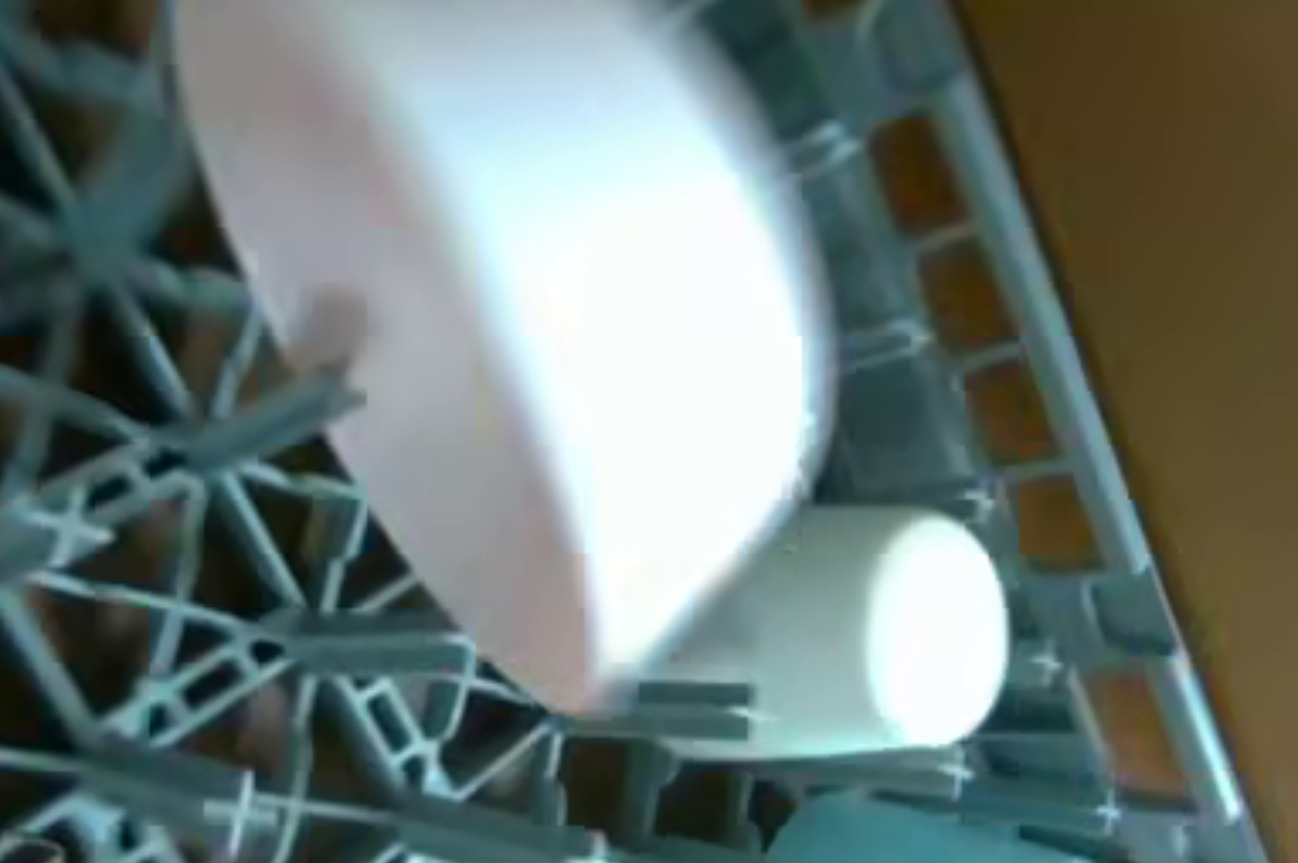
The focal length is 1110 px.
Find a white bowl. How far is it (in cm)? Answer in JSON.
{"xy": [518, 344], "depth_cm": 13.1}
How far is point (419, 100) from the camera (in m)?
0.129
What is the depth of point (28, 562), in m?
0.227
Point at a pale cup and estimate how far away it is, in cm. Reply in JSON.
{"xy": [874, 633], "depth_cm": 25.2}
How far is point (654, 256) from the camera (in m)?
0.141
